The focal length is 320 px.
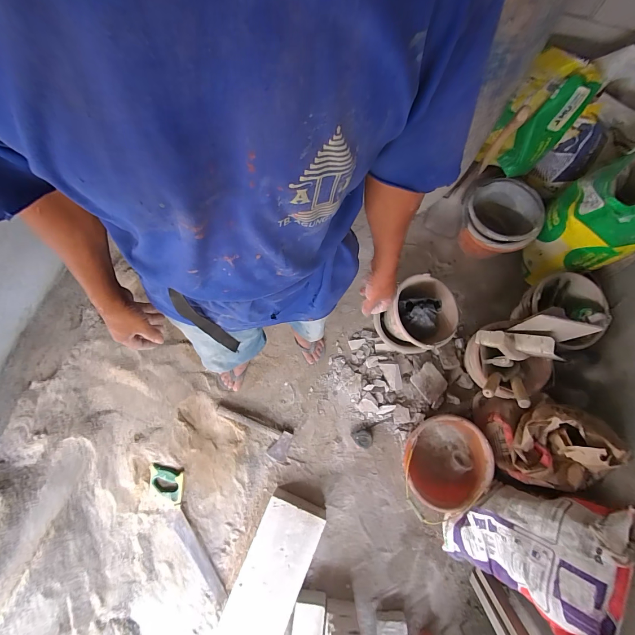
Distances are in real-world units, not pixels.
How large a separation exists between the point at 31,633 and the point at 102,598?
196 millimetres

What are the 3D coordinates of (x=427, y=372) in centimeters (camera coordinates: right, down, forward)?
(41.1, 20.5, 117.6)

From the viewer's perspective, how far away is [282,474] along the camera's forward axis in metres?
1.186

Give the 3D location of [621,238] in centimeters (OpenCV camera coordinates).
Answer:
(89.5, -23.2, 93.1)

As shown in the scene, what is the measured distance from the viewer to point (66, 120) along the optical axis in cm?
17.2

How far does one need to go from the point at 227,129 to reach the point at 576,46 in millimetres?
1654

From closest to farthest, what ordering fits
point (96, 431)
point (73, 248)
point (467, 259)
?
point (73, 248)
point (96, 431)
point (467, 259)

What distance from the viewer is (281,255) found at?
332 mm

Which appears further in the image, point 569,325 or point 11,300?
point 11,300

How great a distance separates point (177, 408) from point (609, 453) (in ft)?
4.197

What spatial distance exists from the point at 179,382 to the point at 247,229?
107.1 centimetres

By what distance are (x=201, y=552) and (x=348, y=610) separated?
542 millimetres

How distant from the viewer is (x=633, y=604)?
0.719 m

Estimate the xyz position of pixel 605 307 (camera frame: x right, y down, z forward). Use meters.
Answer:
(0.959, -0.035, 1.052)

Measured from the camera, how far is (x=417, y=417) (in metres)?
1.203

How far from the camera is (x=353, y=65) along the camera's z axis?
18.2cm

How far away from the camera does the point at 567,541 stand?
78.5 cm

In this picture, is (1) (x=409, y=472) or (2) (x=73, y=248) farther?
(1) (x=409, y=472)

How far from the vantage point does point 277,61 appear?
0.550 ft

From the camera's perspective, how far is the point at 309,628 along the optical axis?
40.18 inches

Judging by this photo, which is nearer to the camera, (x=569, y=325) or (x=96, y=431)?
(x=569, y=325)

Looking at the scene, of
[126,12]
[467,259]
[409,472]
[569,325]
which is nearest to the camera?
[126,12]

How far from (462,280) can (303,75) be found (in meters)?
1.345
